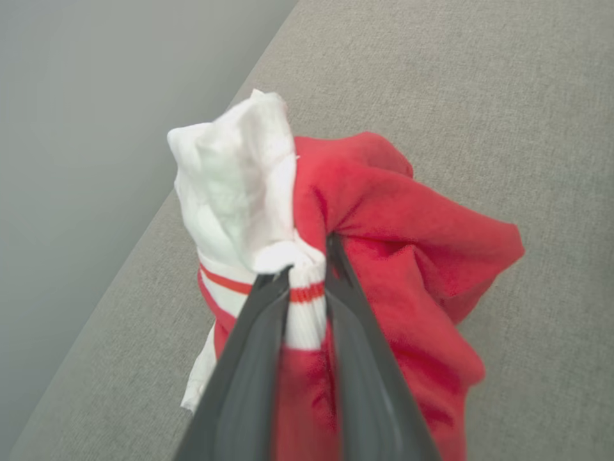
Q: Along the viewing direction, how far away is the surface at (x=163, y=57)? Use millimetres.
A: 394mm
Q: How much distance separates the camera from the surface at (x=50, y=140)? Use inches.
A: 12.8in
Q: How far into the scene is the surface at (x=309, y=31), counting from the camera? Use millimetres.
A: 341mm
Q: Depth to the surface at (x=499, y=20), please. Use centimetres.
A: 28.2cm
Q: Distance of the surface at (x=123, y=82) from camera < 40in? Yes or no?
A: Yes
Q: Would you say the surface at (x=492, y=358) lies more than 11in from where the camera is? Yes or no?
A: No
